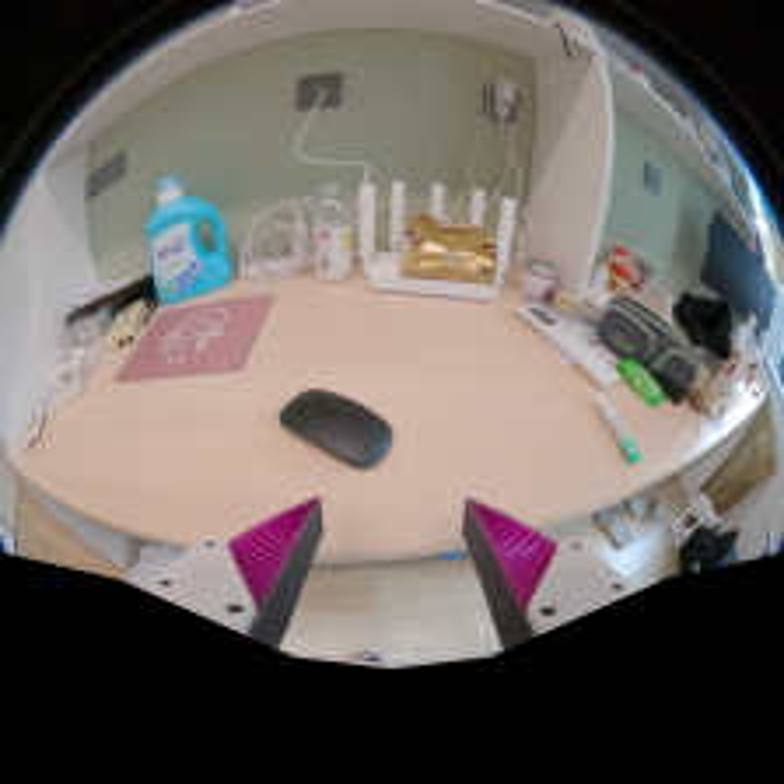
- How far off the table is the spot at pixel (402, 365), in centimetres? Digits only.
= 0
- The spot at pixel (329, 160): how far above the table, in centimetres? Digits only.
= 23
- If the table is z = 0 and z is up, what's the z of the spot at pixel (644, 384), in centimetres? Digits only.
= 2
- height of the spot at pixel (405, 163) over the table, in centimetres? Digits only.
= 22
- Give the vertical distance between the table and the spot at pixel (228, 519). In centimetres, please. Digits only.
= 0
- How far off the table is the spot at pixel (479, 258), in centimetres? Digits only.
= 8
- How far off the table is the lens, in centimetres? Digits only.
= 23
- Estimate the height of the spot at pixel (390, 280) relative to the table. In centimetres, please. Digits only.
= 3
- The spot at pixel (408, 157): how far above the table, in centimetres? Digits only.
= 23
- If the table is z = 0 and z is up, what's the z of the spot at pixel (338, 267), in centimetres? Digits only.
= 3
